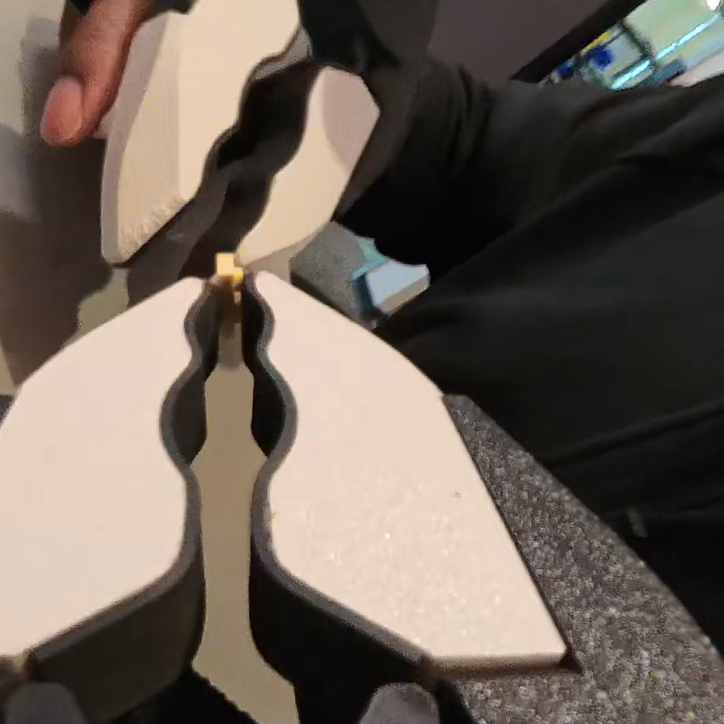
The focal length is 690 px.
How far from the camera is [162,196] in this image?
0.473 ft

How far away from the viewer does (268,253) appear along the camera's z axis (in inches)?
6.73

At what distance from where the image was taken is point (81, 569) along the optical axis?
0.07m

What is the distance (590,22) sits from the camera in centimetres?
75.8

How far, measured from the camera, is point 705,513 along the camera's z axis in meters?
0.25

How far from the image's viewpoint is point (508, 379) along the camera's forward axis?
0.31 metres

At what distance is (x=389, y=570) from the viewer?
7.3 cm

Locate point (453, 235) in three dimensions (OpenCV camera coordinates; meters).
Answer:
(0.051, -0.082, 0.451)

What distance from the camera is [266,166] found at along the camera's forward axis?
17.4cm

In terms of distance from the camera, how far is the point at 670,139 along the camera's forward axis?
361 millimetres
